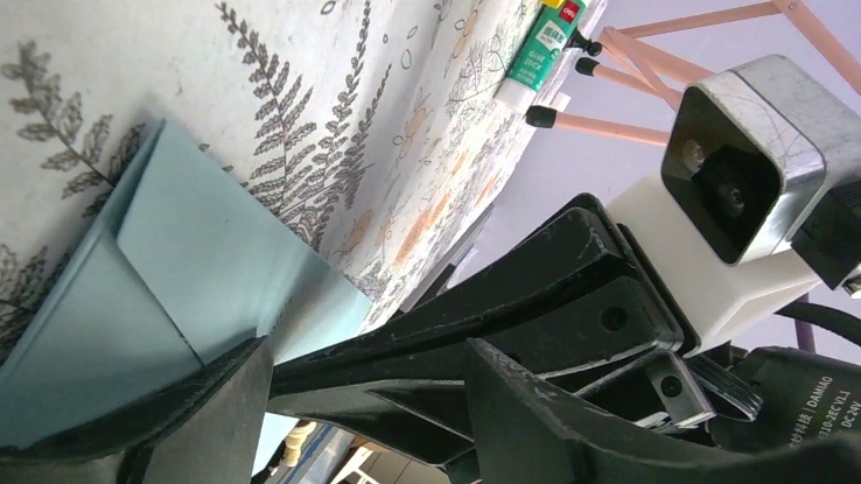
**Question:** In this image, is the envelope less than 86 mm from the tips of the fingers?
1) Yes
2) No
**Answer:** 1)

**Question:** Should the hand be moved left or right to match up with the green glue stick?
1) left
2) right
**Answer:** 2)

